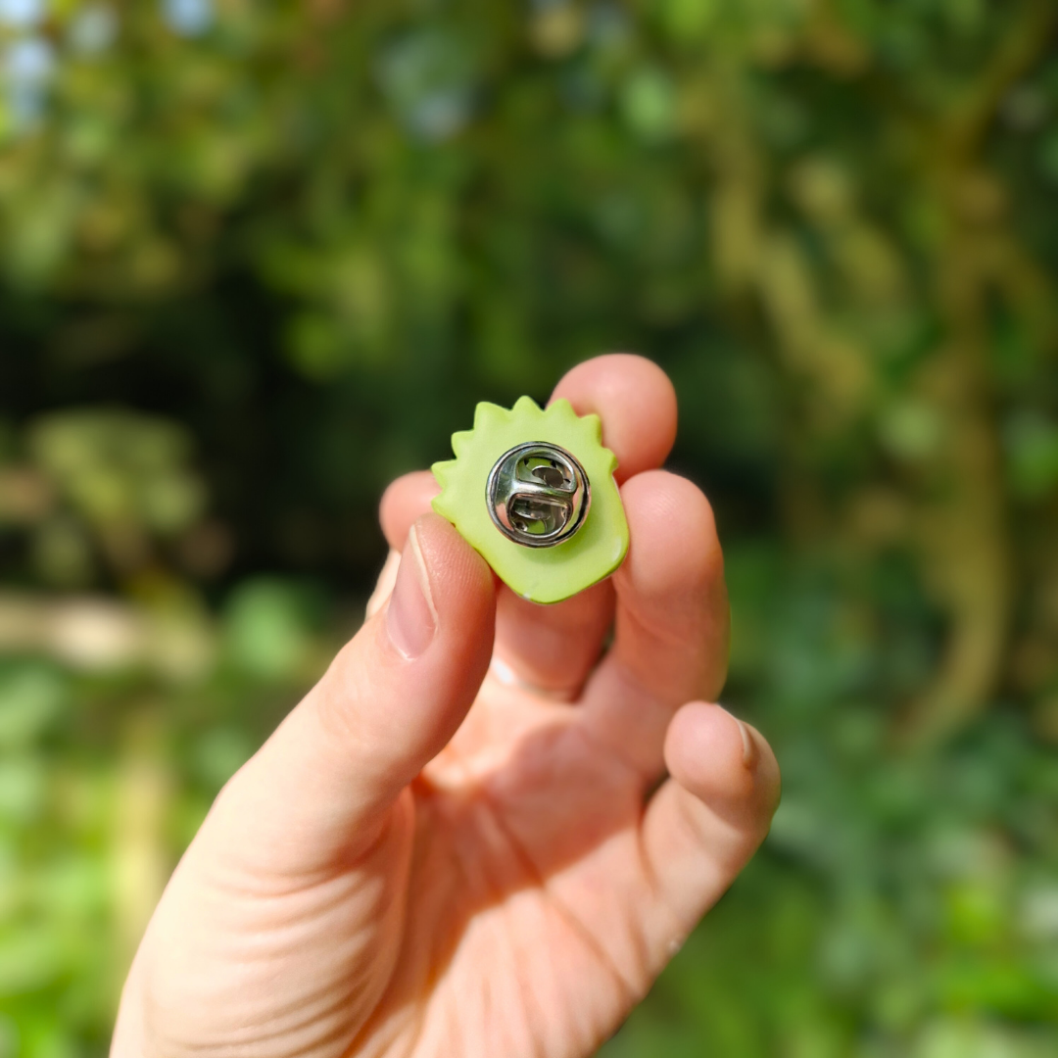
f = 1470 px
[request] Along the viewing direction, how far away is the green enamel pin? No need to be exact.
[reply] 16 cm
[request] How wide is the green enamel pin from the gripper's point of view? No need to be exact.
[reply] 2 cm
